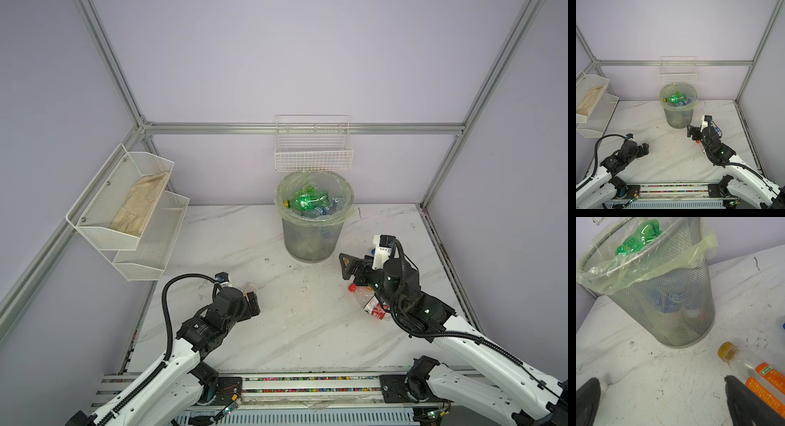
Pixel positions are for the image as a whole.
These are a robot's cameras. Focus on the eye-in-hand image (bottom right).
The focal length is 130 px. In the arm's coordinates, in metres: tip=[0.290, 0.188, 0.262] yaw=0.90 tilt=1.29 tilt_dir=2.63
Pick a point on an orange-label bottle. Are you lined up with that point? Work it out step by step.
Orange-label bottle: at (776, 385)
Where the gripper would land, going straight down: (722, 422)
Error right in the picture ≈ 0.101 m
Error up in the picture ≈ 0.030 m
Picture right, in the arm's axes = (cos(yaw), sin(yaw)) = (cos(0.90), sin(0.90)) = (0.622, 0.783)
Picture up, in the arm's axes = (-sin(yaw), cos(yaw)) = (-0.783, 0.622)
Move = error right * picture right + error up * picture up = 0.101 * (0.622, 0.783) + 0.030 * (-0.783, 0.622) = (0.039, 0.098) m
Goal = tip + move = (0.290, 0.188) + (0.039, 0.098) = (0.329, 0.286) m
Length of the move = sqrt(0.039^2 + 0.098^2) = 0.105 m
Lined up (within 0.02 m)? 0.105 >= 0.02, so no
